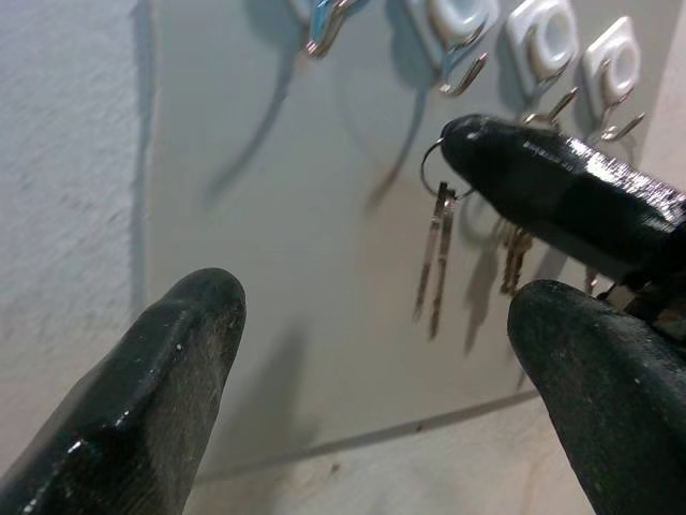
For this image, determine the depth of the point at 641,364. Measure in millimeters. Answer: 64
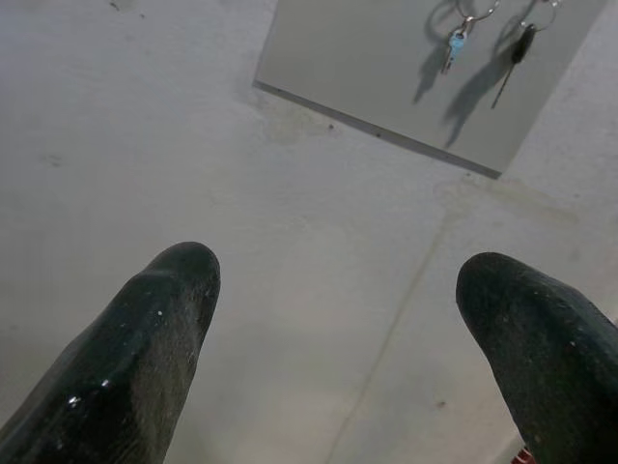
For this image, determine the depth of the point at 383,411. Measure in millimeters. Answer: 643
